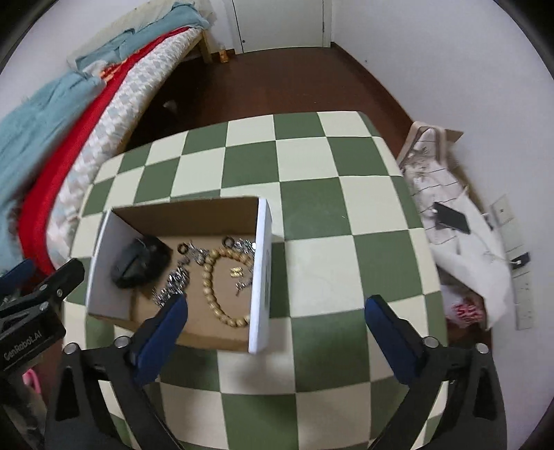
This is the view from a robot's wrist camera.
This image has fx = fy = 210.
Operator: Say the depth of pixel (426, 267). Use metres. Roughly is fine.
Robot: 0.20 m
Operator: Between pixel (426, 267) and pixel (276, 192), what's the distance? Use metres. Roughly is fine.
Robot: 0.20 m
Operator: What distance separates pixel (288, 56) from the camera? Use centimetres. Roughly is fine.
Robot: 135 cm
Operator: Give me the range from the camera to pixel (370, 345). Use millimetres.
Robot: 176 mm
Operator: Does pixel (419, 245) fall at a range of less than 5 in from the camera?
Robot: no
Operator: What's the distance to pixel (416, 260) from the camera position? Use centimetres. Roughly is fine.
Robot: 20 cm
